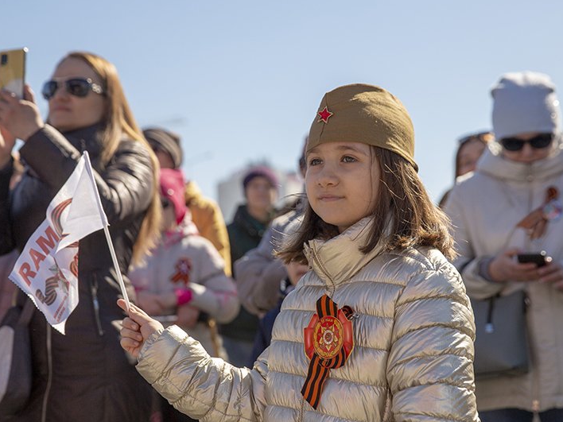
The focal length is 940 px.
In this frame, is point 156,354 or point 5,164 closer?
point 156,354

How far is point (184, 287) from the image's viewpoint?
16.8ft

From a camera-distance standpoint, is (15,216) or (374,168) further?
(15,216)

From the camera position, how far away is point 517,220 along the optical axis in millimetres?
4483

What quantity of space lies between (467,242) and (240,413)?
210 centimetres

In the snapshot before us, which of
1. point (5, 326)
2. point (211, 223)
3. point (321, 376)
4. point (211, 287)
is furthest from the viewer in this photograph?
point (211, 223)

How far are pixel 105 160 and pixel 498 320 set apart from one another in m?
1.92

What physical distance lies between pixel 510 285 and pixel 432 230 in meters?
1.85

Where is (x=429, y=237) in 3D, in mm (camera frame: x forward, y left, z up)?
(2720, -431, -76)

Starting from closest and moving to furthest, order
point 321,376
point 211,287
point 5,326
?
point 321,376 → point 5,326 → point 211,287

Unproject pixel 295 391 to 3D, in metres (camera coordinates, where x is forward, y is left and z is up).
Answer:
(2.68, -0.04, -0.51)

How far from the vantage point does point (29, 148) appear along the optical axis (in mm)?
3599

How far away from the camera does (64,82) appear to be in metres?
4.04

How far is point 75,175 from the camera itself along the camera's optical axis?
3.09m

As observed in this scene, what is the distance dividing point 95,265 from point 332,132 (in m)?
1.39

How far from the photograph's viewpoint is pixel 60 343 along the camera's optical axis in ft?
12.1

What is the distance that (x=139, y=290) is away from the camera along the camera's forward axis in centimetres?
506

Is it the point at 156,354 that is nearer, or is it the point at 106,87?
the point at 156,354

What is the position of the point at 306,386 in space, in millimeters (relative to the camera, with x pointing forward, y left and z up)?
(2619, -70, -490)

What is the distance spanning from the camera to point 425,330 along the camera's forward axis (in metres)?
2.48

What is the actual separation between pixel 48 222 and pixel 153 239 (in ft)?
3.57

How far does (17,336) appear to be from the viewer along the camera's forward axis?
12.0 feet

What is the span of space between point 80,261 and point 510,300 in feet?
6.52
